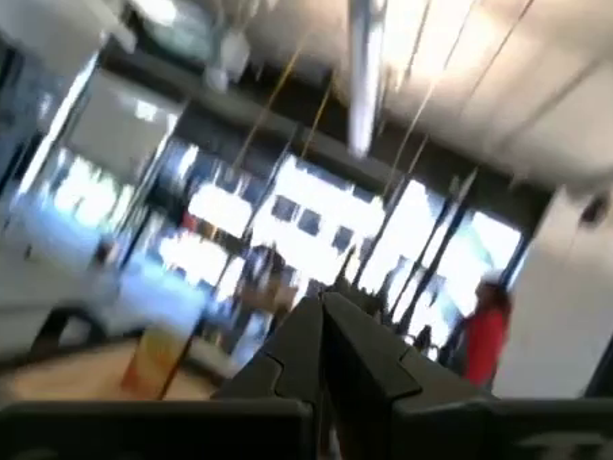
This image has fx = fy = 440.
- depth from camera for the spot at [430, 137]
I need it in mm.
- 4189 millimeters
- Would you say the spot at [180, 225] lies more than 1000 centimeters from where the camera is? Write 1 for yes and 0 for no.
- 0
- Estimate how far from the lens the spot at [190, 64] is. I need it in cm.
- 459.9 centimeters
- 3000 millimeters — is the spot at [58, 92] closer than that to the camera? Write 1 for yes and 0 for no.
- 0
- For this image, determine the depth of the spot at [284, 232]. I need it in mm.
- 4340 millimeters
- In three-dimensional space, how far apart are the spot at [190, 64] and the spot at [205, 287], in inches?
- 93.0 inches
